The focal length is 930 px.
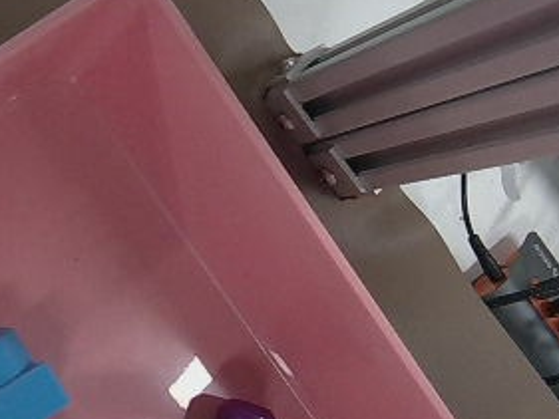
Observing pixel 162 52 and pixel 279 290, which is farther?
pixel 279 290

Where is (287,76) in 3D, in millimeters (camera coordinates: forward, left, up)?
(413, -3, 59)

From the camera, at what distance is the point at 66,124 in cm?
38.9

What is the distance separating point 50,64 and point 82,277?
0.296ft

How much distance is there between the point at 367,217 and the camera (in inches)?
17.70

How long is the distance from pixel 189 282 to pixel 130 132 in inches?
2.87

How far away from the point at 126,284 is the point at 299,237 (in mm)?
98

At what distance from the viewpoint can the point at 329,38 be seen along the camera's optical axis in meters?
0.582

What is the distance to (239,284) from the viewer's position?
397 millimetres

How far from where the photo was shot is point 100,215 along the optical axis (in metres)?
0.392

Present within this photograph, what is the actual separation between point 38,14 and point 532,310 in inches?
14.05

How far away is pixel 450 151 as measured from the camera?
36.0 cm

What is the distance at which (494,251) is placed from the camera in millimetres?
608

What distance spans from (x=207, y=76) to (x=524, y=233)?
0.368 meters

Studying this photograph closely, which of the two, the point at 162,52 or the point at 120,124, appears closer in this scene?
the point at 162,52

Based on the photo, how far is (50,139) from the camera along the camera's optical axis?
0.386 meters

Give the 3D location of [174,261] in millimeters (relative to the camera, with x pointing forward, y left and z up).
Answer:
(405, 47, -23)

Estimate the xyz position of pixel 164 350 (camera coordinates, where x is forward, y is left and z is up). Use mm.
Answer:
(399, 50, -62)

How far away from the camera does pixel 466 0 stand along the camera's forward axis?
0.301m

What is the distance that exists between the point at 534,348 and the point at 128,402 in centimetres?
29.6

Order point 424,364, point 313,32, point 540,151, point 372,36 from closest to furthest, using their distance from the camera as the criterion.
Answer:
point 540,151 < point 372,36 < point 424,364 < point 313,32

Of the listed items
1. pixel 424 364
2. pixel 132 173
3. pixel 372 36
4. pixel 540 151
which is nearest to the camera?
pixel 540 151

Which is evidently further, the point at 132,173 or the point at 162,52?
the point at 132,173
